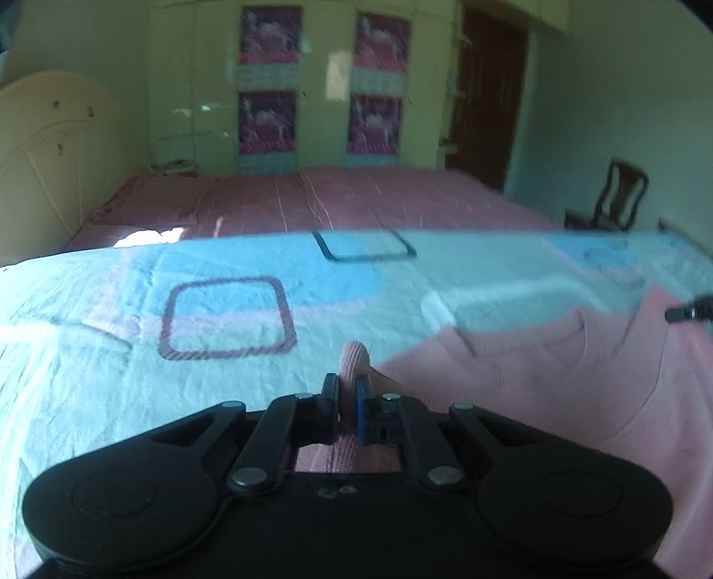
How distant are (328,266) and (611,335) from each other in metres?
0.310

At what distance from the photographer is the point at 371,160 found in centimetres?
226.2

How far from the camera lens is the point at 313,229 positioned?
1086 mm

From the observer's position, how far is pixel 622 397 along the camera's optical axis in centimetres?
20.0

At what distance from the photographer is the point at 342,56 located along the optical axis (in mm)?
1763

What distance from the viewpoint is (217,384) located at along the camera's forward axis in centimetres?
19.7

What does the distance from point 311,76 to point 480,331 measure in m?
2.181

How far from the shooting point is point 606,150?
1925 mm

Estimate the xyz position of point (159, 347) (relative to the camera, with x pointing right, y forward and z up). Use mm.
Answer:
(-139, 214, -33)

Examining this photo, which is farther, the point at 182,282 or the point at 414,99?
the point at 414,99

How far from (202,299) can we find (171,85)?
215.3 centimetres

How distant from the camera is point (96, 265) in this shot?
0.295 m

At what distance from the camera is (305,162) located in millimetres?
2145

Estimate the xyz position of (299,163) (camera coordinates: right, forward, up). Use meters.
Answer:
(-0.343, 2.141, 0.959)

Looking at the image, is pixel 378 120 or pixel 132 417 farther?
pixel 378 120

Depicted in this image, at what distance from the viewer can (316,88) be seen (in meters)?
1.870

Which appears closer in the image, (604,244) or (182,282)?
(182,282)

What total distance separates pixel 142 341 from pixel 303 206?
1.139 metres

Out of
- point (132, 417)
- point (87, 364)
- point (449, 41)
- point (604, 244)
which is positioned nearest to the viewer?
point (132, 417)

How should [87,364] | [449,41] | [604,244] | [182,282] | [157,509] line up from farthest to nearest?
[449,41] → [604,244] → [182,282] → [87,364] → [157,509]

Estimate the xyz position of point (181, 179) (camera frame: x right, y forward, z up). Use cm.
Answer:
(-85.5, 145.7, 62.8)

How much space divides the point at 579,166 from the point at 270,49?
2.675m

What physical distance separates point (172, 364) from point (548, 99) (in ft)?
11.995
